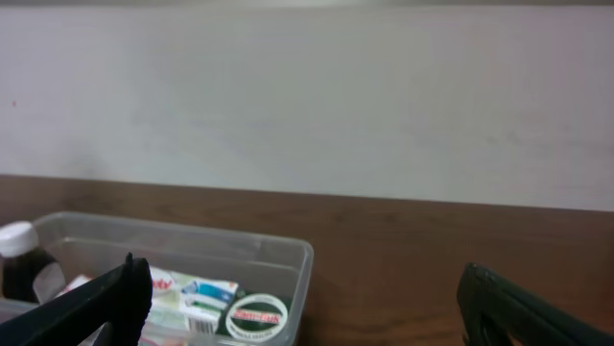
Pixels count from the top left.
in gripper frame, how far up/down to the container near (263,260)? 157 mm down
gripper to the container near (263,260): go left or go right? Left
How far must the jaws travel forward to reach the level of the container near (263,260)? 195 mm
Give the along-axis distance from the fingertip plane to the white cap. 169 mm
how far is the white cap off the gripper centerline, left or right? 274 mm to the left
